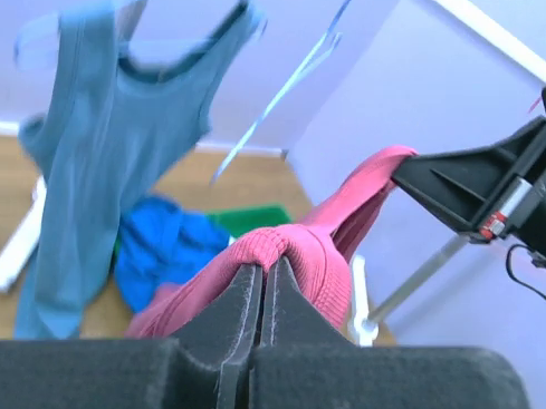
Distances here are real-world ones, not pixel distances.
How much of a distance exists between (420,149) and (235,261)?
85.4cm

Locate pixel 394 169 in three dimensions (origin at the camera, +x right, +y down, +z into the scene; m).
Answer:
(0.095, -0.027, 0.340)

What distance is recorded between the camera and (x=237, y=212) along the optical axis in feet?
2.724

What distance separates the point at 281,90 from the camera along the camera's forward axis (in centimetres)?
97.8

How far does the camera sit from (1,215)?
0.646 metres

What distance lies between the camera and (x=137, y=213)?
664 millimetres

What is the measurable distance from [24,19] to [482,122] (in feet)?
2.585

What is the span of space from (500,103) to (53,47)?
76.9 centimetres

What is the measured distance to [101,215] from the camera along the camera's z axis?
0.596m

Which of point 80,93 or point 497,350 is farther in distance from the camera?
point 497,350

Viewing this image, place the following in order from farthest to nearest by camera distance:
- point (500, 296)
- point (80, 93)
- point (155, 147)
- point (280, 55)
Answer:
point (280, 55)
point (500, 296)
point (155, 147)
point (80, 93)

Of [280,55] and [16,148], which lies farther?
[280,55]

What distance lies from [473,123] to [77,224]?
71.0 centimetres

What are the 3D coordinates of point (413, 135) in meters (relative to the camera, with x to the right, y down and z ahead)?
(0.300, -0.147, 0.923)

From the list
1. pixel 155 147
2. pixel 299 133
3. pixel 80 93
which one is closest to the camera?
pixel 80 93

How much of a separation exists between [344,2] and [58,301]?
749 mm

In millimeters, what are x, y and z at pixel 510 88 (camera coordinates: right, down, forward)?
(429, -210, 773)

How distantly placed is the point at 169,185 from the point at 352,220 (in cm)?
61.1

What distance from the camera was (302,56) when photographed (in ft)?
3.111

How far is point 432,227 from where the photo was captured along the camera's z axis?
0.896 meters

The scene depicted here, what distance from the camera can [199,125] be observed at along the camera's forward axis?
66.0 cm

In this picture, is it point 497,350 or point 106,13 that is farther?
point 497,350

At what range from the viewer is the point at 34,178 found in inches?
28.24
